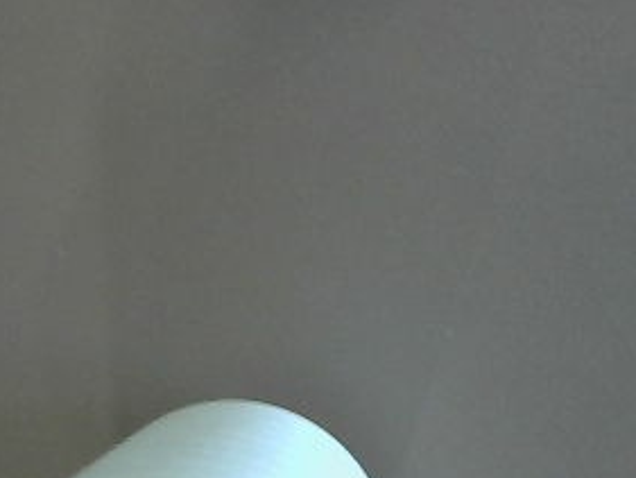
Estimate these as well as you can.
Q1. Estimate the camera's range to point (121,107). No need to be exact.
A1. 210 millimetres

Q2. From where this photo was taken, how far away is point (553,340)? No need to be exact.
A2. 208 millimetres

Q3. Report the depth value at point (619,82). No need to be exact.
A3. 198 millimetres

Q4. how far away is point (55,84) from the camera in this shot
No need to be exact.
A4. 210 millimetres

